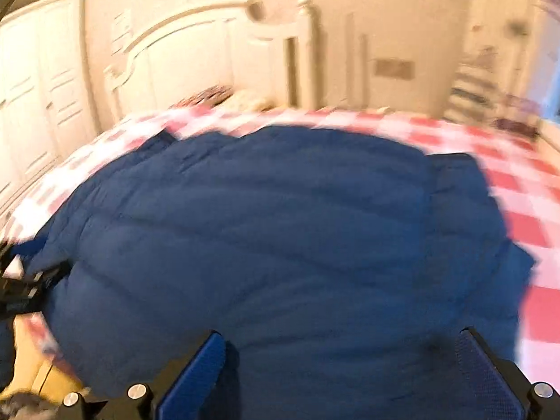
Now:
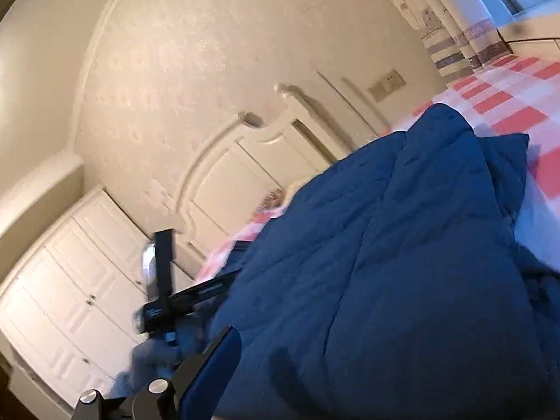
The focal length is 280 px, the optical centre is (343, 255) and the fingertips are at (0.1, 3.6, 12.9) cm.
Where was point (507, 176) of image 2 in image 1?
[509, 284]
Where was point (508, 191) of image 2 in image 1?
[506, 298]
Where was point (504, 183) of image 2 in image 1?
[506, 287]
